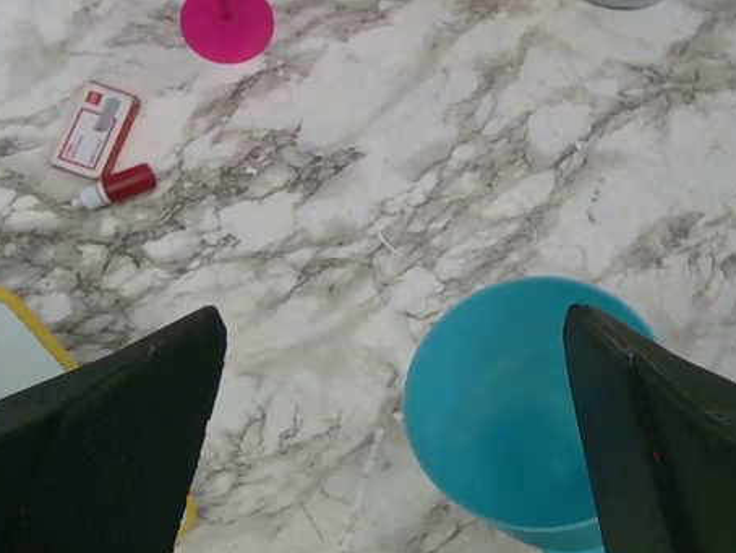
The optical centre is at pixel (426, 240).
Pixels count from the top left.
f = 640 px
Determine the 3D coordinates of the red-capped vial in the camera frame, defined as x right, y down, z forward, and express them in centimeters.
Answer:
(-21.5, -4.3, 46.6)
